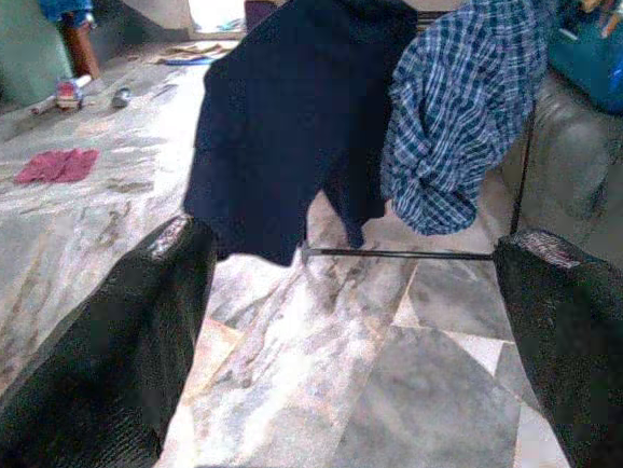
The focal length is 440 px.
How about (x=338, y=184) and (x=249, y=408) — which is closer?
(x=338, y=184)

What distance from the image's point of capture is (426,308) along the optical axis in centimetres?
107.9

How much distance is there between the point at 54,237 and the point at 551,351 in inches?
57.43

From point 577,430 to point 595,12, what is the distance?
1153mm

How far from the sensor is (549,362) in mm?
81

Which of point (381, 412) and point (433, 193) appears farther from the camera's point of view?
point (381, 412)

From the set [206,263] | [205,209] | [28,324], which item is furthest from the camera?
[28,324]

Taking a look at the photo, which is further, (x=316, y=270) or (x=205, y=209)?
(x=316, y=270)

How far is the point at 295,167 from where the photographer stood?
21.85 inches

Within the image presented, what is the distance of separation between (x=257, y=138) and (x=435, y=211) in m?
0.26

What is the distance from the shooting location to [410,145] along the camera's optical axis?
519 mm

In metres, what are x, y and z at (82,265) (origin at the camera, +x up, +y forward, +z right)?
(-0.087, 1.198, -0.626)

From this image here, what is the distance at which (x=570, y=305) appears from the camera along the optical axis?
72 mm

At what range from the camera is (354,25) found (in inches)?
20.81

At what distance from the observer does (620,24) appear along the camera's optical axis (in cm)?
86.0

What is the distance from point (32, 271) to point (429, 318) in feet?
3.46

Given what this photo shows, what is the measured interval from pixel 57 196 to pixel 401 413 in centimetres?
127.9

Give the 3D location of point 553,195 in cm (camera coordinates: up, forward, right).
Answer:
(9.1, 102.4, 57.2)

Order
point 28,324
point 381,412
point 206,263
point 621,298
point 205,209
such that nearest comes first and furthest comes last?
point 621,298, point 206,263, point 205,209, point 381,412, point 28,324

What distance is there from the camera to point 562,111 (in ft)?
3.33

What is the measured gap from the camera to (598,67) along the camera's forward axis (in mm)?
921

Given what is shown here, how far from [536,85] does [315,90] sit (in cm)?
28.8

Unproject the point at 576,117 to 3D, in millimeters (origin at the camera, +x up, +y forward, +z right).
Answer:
(262, 967, 593)
